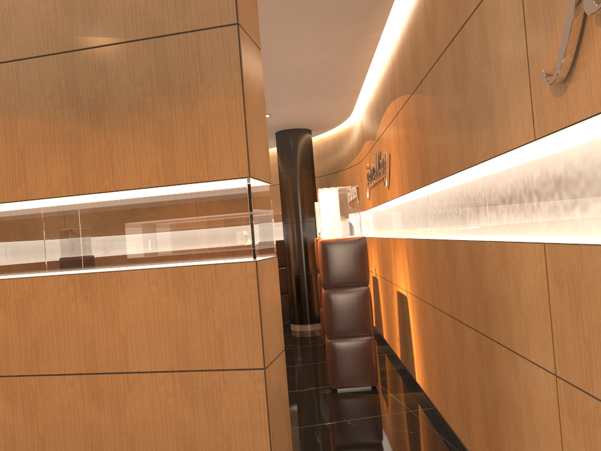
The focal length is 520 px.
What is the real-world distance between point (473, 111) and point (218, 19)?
4.52 feet

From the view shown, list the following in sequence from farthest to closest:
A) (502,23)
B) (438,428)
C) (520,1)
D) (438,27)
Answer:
(438,428), (438,27), (502,23), (520,1)

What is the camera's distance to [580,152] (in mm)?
1721

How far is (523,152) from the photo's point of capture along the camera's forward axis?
7.08 ft

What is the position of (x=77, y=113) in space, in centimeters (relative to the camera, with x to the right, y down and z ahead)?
(-115, -58, 268)

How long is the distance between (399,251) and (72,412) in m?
3.42

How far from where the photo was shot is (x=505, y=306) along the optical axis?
8.18ft

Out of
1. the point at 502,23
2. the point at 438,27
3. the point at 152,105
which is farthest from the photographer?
the point at 438,27

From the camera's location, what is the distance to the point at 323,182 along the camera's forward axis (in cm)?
943

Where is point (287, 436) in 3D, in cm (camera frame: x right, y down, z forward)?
(-7, 113, 279)

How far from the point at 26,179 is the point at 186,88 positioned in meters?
0.99

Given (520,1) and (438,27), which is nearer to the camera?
(520,1)

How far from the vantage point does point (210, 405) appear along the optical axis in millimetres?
2536

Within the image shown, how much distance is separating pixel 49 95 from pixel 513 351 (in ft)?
8.69

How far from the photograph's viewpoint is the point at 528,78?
6.73 feet

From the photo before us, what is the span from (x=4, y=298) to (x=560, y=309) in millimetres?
2671

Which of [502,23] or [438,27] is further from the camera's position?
[438,27]

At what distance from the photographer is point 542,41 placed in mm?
1911

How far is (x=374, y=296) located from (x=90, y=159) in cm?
557

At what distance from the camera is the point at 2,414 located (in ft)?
9.07

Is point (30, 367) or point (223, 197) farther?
point (30, 367)

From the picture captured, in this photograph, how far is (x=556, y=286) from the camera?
195cm

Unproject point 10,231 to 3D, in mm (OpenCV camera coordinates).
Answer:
(-1538, 30, 2763)
